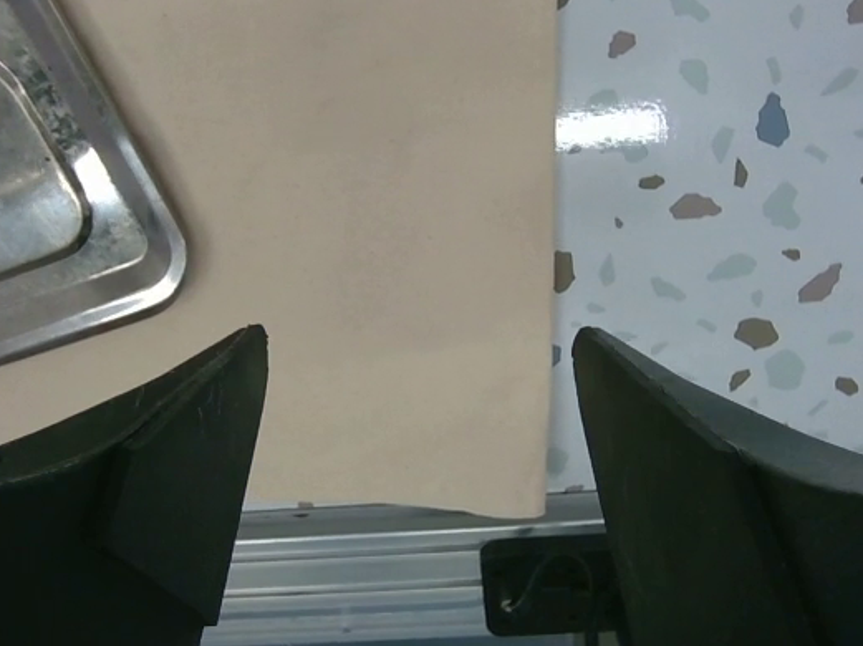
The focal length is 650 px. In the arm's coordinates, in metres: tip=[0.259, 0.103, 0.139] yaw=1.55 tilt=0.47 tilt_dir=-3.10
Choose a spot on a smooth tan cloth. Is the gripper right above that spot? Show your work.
Smooth tan cloth: at (318, 35)
Going straight down, the gripper lands at: (432, 185)
Offset right in the picture ≈ -0.043 m
Offset up in the picture ≈ 0.059 m
Picture right, in the arm's axes = (cos(yaw), sin(yaw)) = (cos(1.55), sin(1.55)) = (0.021, 1.000)
Picture up, in the arm's axes = (-sin(yaw), cos(yaw)) = (-1.000, 0.021)
Move = offset right * picture right + offset up * picture up = -0.043 * (0.021, 1.000) + 0.059 * (-1.000, 0.021) = (-0.060, -0.042) m
Goal = tip + move = (0.259, 0.103) + (-0.060, -0.042) = (0.199, 0.061) m
Length of the move = sqrt((-0.060)^2 + (-0.042)^2) = 0.073 m
Lined up (within 0.02 m)? 0.073 >= 0.02, so no
